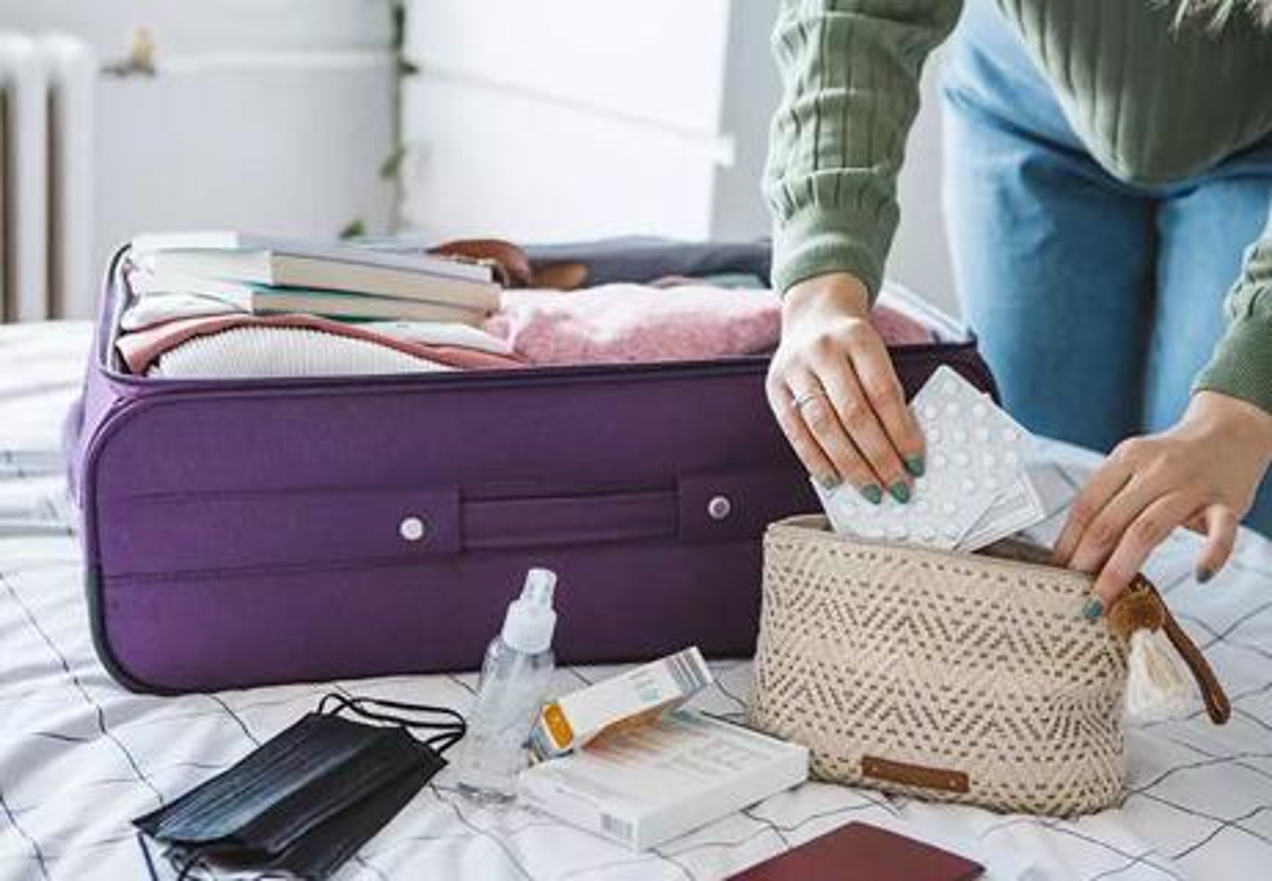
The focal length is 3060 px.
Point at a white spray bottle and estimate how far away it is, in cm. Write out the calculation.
Pixel: (510, 695)
Opposite edges: (480, 799), (546, 571)
Apparent size = √((546 - 480)² + (799 - 571)²) = 237 px
Real size ≈ 13.6 cm
Depth = focal length × real size / apparent size = 3060 × 13.6 / 237 = 175.6 cm
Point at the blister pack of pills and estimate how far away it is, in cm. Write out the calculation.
Pixel: (951, 477)
Opposite edges: (865, 538), (1020, 428)
Apparent size = √((1020 - 865)² + (538 - 428)²) = 190 px
Real size ≈ 10.6 cm
Depth = focal length × real size / apparent size = 3060 × 10.6 / 190 = 170.7 cm
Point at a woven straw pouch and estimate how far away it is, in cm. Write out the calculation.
Pixel: (942, 673)
Opposite edges: (766, 612), (1212, 711)
Apparent size = √((1212 - 766)² + (711 - 612)²) = 457 px
Real size ≈ 25.6 cm
Depth = focal length × real size / apparent size = 3060 × 25.6 / 457 = 171.4 cm
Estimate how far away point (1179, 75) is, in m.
2.113
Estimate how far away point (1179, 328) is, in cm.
232.1
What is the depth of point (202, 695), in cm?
182.1
